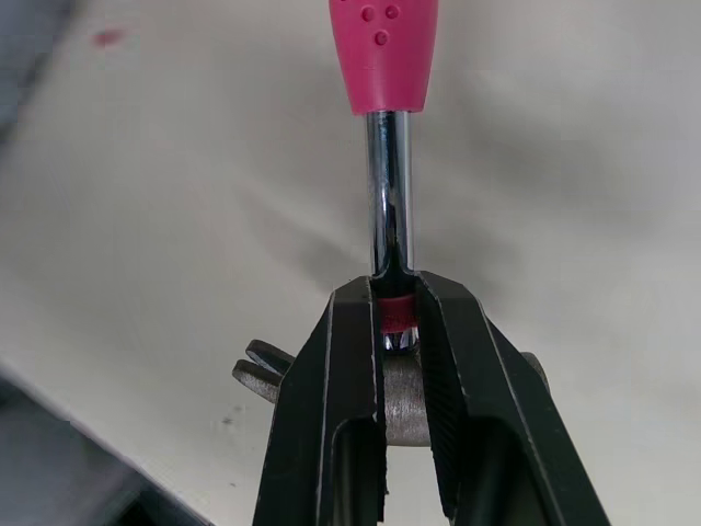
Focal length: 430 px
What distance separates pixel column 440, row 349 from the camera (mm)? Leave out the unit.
71

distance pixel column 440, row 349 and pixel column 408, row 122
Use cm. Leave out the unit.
4.7

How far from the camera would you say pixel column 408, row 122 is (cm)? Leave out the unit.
8.8

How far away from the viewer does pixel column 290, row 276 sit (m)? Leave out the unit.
0.138

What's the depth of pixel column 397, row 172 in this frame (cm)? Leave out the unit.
8.9

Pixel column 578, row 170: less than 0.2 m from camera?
Yes

